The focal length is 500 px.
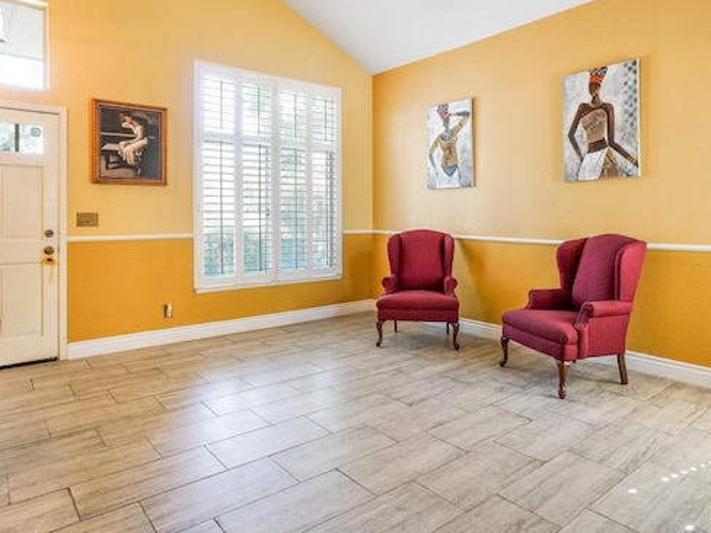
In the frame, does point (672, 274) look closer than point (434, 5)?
Yes

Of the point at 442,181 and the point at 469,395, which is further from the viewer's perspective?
the point at 442,181

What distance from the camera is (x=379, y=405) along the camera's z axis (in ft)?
10.7

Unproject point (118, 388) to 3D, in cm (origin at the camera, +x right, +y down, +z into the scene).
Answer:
(-169, 87, 361)

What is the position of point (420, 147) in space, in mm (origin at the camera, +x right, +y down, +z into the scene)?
(740, -1354, 5701)

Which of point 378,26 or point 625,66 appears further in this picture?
point 378,26

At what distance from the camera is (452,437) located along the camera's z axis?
9.12 ft

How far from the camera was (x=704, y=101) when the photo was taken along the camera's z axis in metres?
3.48

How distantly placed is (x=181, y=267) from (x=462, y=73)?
3.45 m

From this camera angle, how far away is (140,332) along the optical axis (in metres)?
4.70

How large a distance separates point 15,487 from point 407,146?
15.7 ft

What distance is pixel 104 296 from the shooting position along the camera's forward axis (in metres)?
4.49

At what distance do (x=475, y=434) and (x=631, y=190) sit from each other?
2399 mm

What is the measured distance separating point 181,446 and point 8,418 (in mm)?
1226

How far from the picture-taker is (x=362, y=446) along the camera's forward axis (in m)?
2.68

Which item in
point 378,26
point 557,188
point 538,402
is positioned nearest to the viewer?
point 538,402

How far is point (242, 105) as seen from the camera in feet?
17.0

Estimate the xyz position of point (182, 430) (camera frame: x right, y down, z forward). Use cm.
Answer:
(-99, 94, 291)

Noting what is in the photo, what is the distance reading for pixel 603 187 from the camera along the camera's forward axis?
13.4 feet

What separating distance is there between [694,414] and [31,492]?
3622 mm

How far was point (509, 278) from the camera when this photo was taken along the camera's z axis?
191 inches

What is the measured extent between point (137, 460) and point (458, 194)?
390cm

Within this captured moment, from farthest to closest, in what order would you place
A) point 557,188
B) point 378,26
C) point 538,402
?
1. point 378,26
2. point 557,188
3. point 538,402
